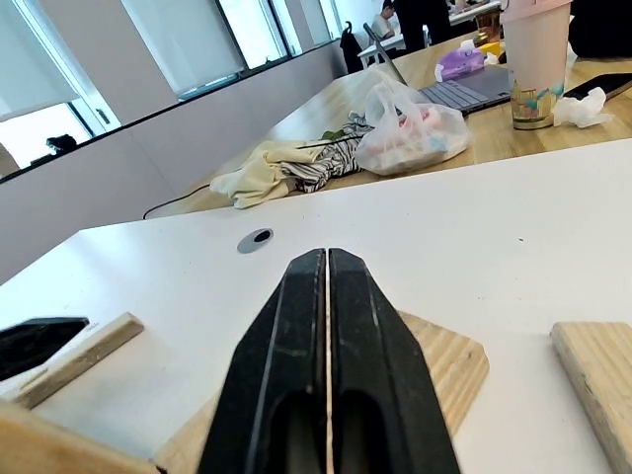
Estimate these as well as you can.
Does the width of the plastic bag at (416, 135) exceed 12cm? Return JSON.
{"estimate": true}
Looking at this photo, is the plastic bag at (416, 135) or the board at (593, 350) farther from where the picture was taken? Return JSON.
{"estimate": "plastic bag"}
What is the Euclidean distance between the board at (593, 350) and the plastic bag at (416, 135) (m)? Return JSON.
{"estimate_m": 0.388}
